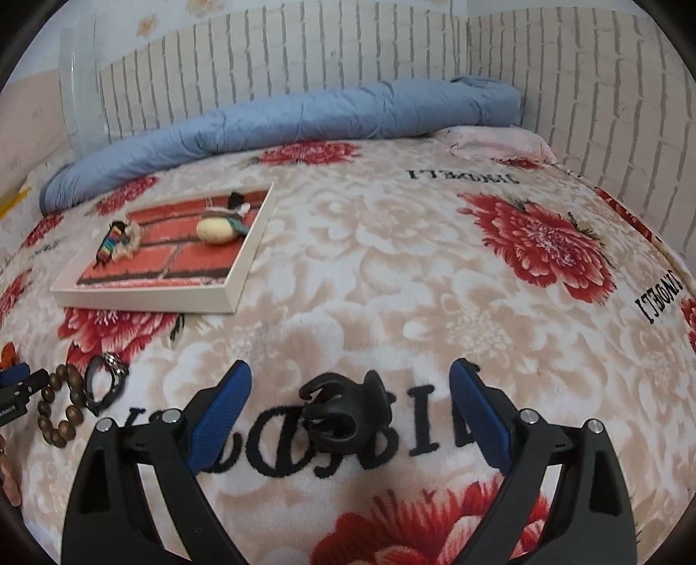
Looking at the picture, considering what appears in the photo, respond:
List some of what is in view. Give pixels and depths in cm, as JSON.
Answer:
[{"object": "brick-print floor", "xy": [199, 260], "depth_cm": 29.0}, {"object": "floral blanket", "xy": [392, 270], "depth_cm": 26.2}]

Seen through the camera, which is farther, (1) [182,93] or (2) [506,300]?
(1) [182,93]

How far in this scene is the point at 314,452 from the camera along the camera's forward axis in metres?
0.138

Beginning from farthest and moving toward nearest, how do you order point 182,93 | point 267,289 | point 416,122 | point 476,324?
point 182,93 → point 416,122 → point 267,289 → point 476,324

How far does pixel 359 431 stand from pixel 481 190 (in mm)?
469

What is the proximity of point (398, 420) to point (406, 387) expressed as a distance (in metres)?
0.026

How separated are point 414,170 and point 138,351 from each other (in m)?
0.540

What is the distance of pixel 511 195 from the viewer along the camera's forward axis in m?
0.436

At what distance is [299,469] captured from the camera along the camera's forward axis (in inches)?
5.10

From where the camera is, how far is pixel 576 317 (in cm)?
20.5

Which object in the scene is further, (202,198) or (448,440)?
(202,198)

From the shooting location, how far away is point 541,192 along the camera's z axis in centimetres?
46.4

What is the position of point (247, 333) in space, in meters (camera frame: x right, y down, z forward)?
(-0.086, 0.041, 0.213)

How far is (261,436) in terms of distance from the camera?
145 mm

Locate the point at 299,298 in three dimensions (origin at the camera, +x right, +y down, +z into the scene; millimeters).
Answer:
(-44, 12, 237)

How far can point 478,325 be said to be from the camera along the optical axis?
0.208m

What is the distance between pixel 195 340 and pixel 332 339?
12.6 centimetres

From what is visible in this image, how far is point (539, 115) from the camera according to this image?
24.13 inches
